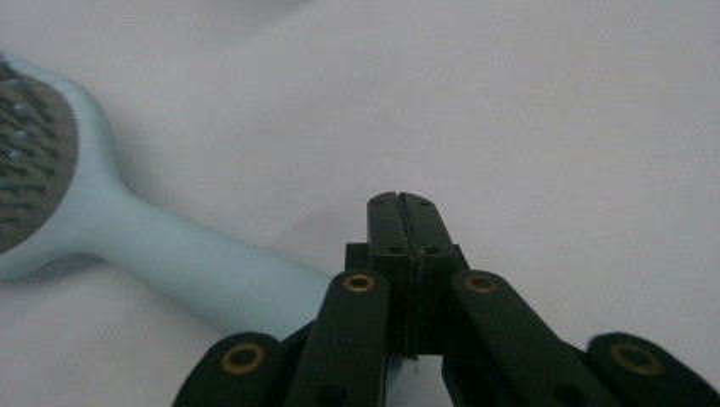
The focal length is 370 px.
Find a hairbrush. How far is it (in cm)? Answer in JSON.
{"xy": [70, 212], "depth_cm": 11.6}
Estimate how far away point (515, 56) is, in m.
0.167
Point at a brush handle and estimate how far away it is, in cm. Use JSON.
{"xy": [248, 290], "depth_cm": 9.1}
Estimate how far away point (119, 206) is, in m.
0.118
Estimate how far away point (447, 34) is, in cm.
17.3
